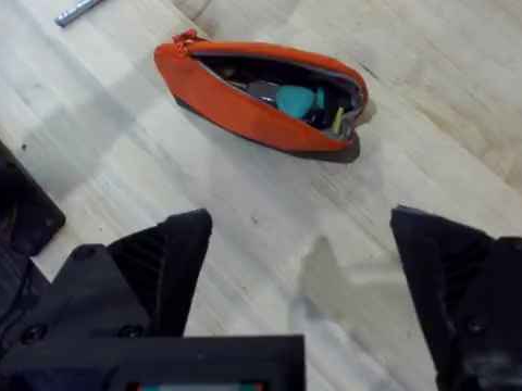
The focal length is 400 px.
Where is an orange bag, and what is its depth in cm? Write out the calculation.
Position in the image: (258, 70)
Edges: (159, 71), (357, 116)
Apparent size = √((357 − 159)² + (116 − 71)²) = 203 px
True size ≈ 22.1 cm
Distance = focal length × true size ÷ apparent size = 400 × 22.1 ÷ 203 = 43.5 cm
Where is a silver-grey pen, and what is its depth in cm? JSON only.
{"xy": [70, 15], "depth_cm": 51.9}
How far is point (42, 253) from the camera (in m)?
0.502
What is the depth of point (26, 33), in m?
0.540
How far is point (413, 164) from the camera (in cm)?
42.3
